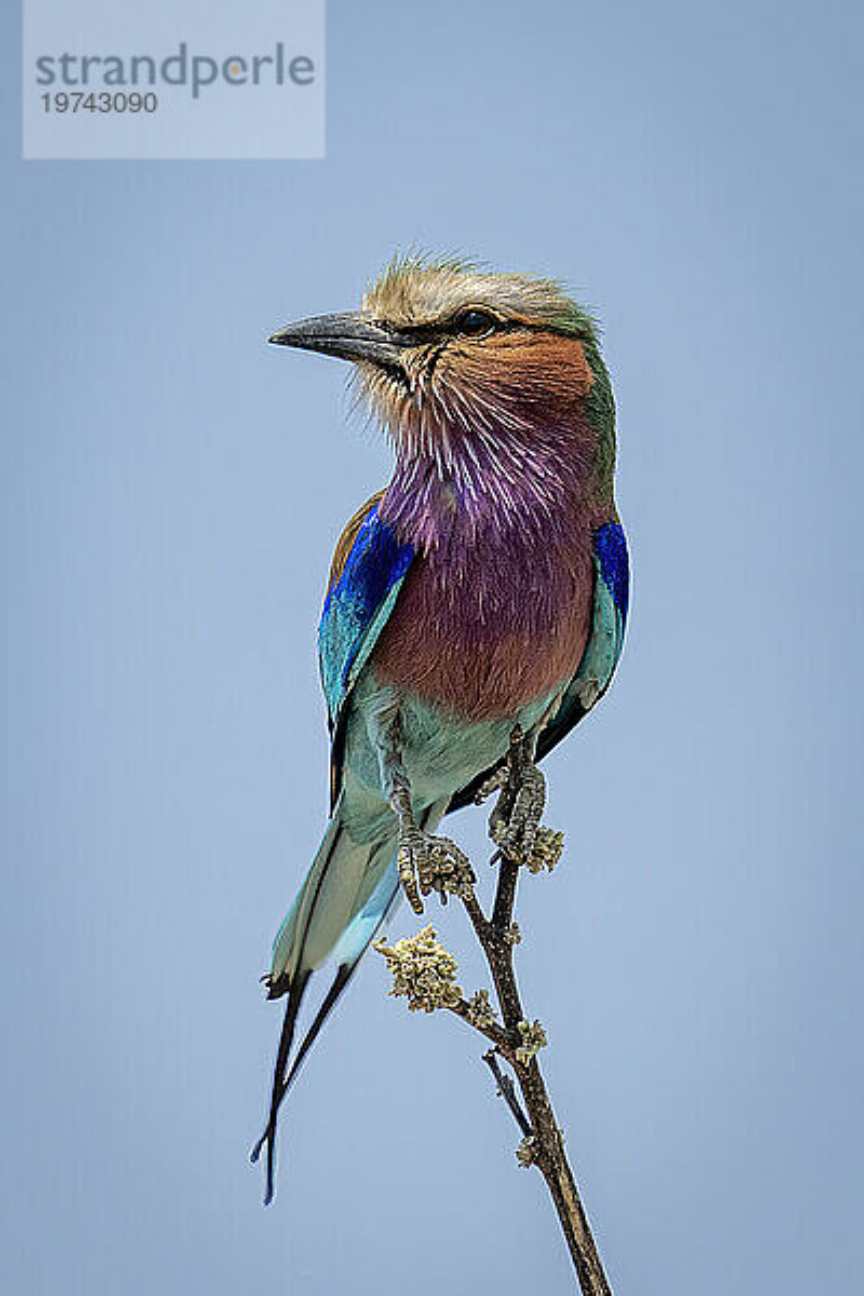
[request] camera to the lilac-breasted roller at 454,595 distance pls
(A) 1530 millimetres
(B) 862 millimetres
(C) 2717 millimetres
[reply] B
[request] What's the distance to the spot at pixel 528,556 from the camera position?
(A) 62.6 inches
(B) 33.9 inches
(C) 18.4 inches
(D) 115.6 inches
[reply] B
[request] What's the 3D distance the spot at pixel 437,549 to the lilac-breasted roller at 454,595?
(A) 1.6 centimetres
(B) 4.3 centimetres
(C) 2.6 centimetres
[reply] A
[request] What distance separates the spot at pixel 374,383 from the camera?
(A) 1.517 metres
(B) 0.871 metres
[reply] B
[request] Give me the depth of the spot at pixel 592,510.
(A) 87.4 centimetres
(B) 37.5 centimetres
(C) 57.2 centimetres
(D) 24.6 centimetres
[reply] A
